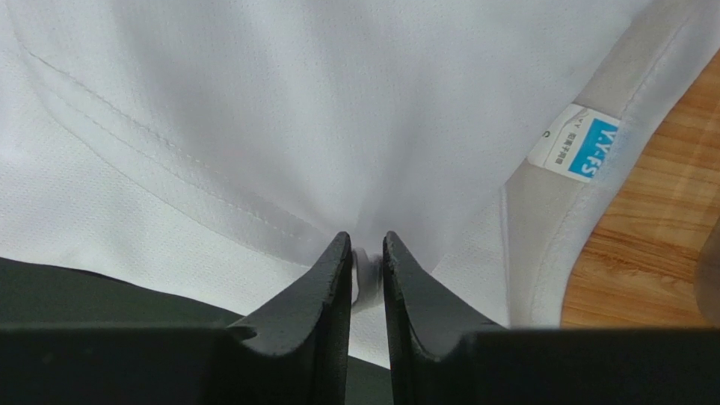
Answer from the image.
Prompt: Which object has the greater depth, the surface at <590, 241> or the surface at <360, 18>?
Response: surface at <590, 241>

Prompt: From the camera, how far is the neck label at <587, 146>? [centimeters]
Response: 17.0

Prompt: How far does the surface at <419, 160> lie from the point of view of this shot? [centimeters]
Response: 16.3

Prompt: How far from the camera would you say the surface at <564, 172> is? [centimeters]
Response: 17.5

